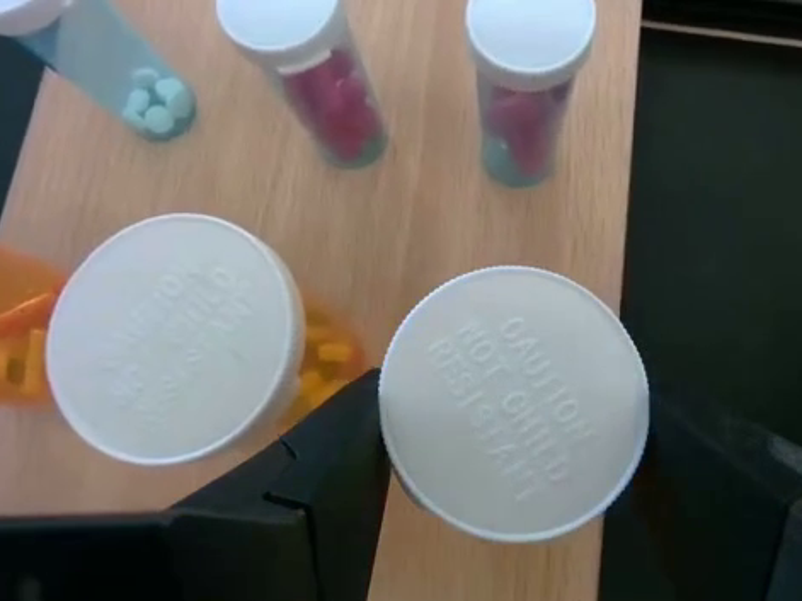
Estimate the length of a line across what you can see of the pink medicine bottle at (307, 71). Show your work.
Real size ≈ 2.1 cm
Edges: (283, 91), (352, 36)
Size in the image = √((352 − 283)² + (91 − 36)²) = 88 px
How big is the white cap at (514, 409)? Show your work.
Real size ≈ 4.3 cm
Edges: (514, 268), (514, 540)
Size in the image = 540 − 268 = 272 px
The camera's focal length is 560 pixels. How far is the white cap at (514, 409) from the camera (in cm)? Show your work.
Distance from the camera = focal length × real size ÷ size in the image = 560 × 4.3 ÷ 272 = 8.9 cm
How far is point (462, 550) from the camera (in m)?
0.158
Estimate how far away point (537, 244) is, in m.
0.175
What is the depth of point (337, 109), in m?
0.147
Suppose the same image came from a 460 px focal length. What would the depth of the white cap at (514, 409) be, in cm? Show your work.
Distance from the camera = focal length × real size ÷ size in the image = 460 × 4.3 ÷ 272 = 7.3 cm
